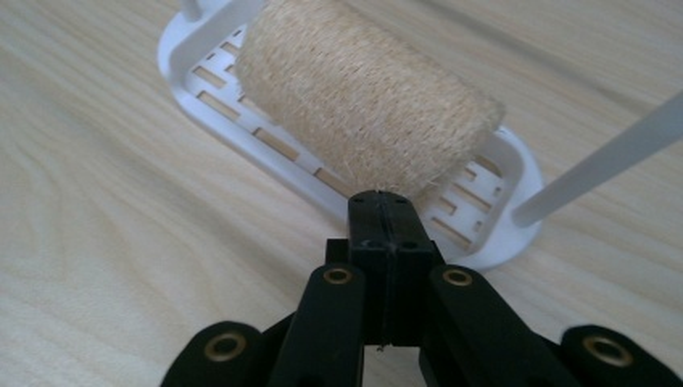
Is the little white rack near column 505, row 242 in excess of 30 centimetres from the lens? No
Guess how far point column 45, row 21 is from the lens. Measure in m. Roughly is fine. Around 0.17 metres.
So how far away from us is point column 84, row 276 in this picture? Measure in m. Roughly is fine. Around 0.12 metres.
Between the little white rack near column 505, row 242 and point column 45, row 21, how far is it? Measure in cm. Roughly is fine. About 22 centimetres apart.
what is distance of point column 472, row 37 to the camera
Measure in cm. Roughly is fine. Approximately 18 centimetres.
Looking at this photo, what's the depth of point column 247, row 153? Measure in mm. The depth is 142 millimetres.
